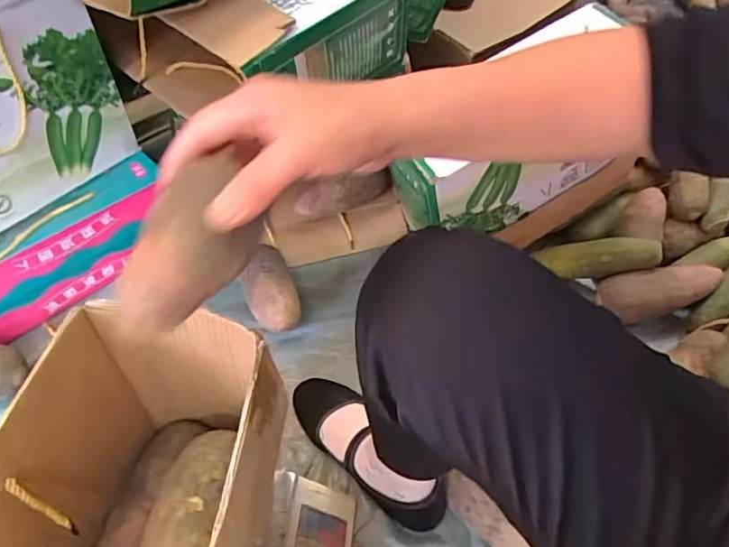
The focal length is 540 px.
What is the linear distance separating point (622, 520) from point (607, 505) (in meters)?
0.01

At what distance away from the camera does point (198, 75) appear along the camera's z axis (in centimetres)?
75.0

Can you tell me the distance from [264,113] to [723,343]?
730mm

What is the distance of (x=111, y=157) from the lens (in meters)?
0.81

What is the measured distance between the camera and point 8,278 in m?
0.71

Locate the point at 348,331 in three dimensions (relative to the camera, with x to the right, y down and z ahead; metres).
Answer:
(-0.024, 0.089, 0.831)

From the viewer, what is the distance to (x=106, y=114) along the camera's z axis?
770 millimetres

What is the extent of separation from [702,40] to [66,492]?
0.53m

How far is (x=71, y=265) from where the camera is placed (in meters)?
0.78

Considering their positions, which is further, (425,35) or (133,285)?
(425,35)

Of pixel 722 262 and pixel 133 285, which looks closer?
pixel 133 285

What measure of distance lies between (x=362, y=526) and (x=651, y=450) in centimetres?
41.6

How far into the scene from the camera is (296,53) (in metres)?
0.58

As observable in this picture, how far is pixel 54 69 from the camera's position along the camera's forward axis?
2.215 feet

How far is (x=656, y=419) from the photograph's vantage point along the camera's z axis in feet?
1.09

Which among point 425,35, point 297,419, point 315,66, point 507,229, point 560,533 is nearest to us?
point 560,533

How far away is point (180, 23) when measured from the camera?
559 mm

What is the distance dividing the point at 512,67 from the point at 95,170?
68.3cm

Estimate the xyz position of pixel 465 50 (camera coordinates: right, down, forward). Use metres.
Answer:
(0.199, -0.441, 1.065)

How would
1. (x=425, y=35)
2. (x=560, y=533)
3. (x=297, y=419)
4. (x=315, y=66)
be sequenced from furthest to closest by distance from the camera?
(x=425, y=35)
(x=297, y=419)
(x=315, y=66)
(x=560, y=533)

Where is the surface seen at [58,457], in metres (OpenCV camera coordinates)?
(-0.223, 0.134, 0.396)

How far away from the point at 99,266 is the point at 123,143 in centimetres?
18.7

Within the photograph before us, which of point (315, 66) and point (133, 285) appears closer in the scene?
point (133, 285)
